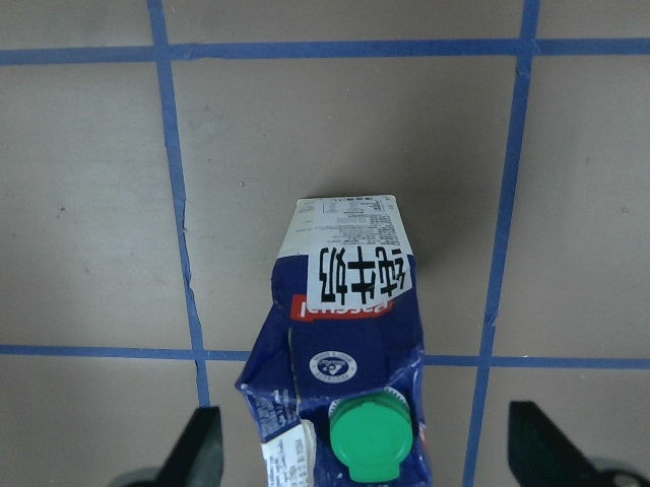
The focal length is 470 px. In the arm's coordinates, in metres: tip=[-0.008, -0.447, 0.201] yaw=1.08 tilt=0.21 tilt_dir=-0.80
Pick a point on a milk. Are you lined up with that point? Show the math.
Milk: pixel (350, 336)
Going straight down, the gripper lands at: (361, 397)
Gap right in the image ≈ -0.004 m
Gap up in the image ≈ 0.009 m
Image right, in the arm's axes = (cos(yaw), sin(yaw)) = (cos(1.08), sin(1.08)) = (0.471, 0.882)
Image up, in the arm's axes = (-sin(yaw), cos(yaw)) = (-0.882, 0.471)
Move = gap right × image right + gap up × image up = -0.004 × (0.471, 0.882) + 0.009 × (-0.882, 0.471) = (-0.010, 0.001) m
New position = tip + move = (-0.008, -0.447) + (-0.010, 0.001) = (-0.018, -0.446) m
Length of the move = √((-0.010)² + 0.001²) = 0.010 m
Lined up (within 0.02 m)? 0.010 < 0.02, so yes
